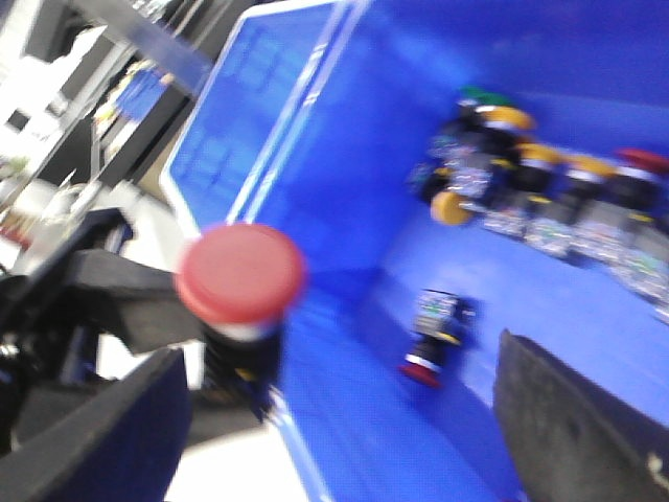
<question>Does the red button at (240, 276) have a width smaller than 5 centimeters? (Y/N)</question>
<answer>Y</answer>
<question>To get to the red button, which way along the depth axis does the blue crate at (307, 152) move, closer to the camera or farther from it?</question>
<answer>closer</answer>
